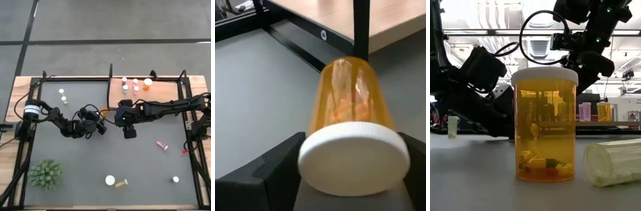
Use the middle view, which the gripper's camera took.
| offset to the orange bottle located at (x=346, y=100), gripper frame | left: 0.004 m, up: 0.028 m, back: 0.012 m |
